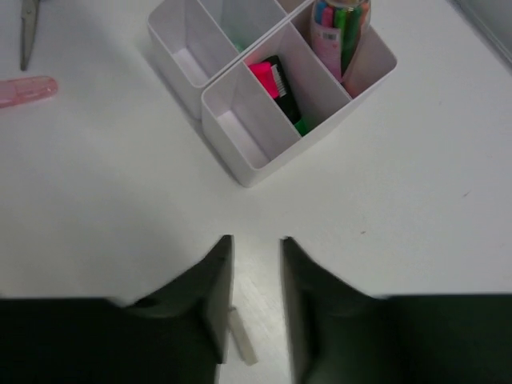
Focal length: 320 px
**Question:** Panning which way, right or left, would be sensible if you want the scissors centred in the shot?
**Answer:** left

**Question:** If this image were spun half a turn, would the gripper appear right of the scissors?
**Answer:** no

